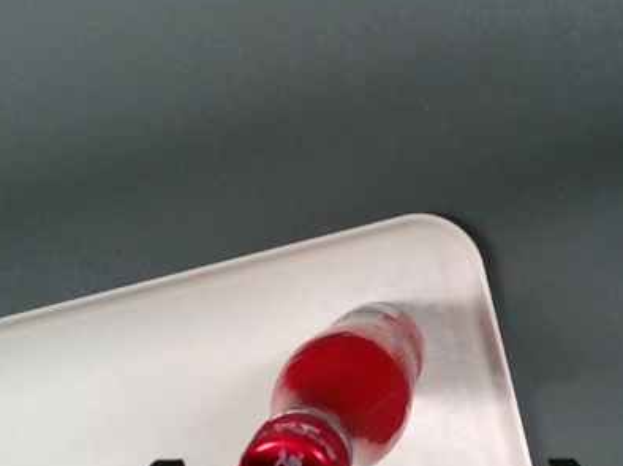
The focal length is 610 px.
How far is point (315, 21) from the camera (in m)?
0.33
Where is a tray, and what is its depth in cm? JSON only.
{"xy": [22, 419], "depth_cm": 34.9}
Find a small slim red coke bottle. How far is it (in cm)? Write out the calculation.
Pixel: (343, 389)
Edge pixels: (273, 391), (393, 445)
Span in the image = √((393 - 273)² + (445 - 391)²) = 132 px
True span ≈ 4.7 cm
Depth = focal length · true span / span in the image = 610 · 4.7 / 132 = 21.7 cm
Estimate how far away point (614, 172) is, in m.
0.33
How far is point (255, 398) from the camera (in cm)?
34.1
